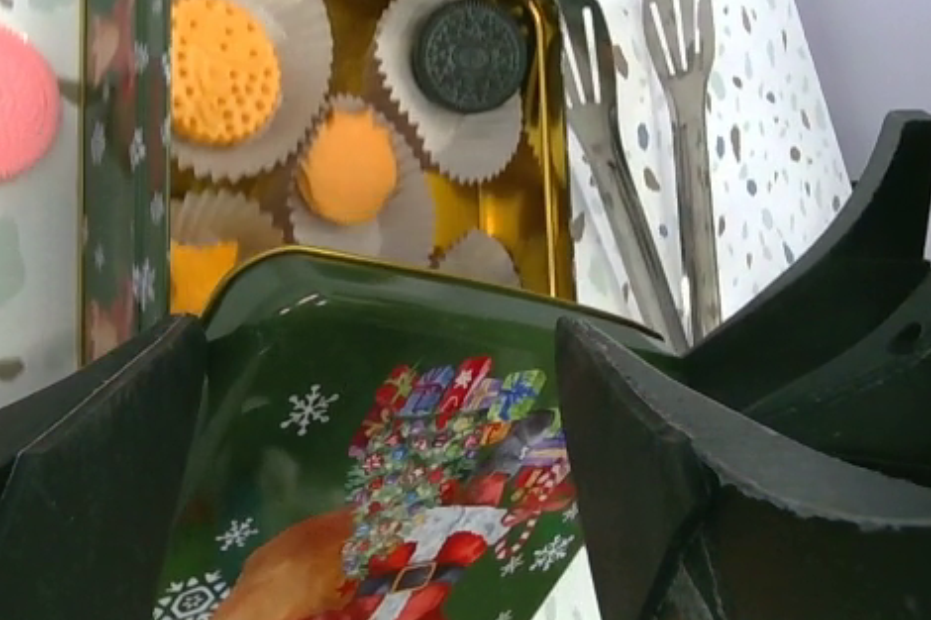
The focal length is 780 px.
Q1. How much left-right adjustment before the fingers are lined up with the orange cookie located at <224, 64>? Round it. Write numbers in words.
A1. Left by five centimetres.

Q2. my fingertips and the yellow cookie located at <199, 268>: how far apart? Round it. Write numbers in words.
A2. Ten centimetres.

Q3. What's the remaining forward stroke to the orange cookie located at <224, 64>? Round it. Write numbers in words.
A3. Eleven centimetres.

